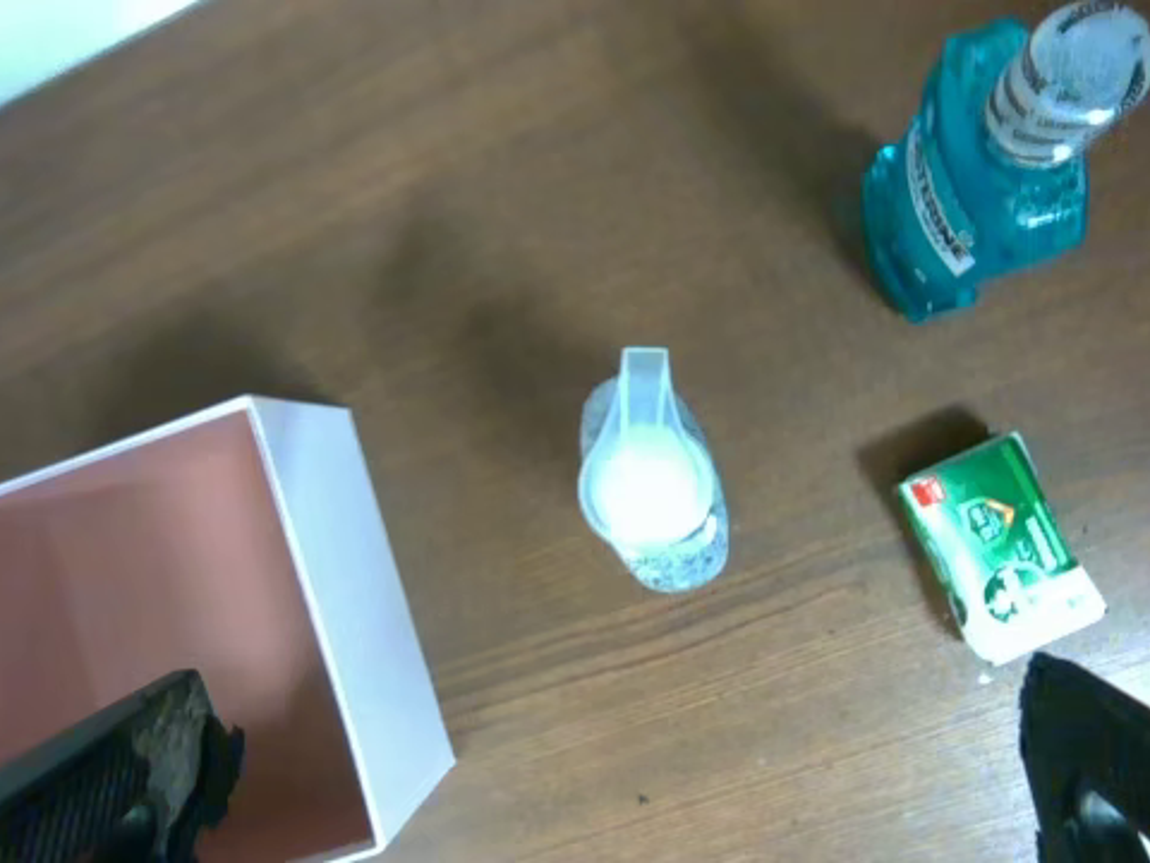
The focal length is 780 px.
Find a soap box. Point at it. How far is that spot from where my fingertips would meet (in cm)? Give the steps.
Where the fingertips would meet: at (583, 715), depth ≈ 9.5 cm
Soap box: at (1026, 598), depth ≈ 32.7 cm
Ahead = object depth − fingertip depth = 32.7 − 9.5 = 23.2 cm
Right of the fingertips ≈ 18.7 cm
Down from the fingertips ≈ 3.6 cm
Total distance = √(ahead² + right² + down²) = √(23.2² + 18.7² + 3.6²) = 30.0 cm
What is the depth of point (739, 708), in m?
0.37
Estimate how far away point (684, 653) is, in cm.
37.7
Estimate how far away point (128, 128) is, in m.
0.43
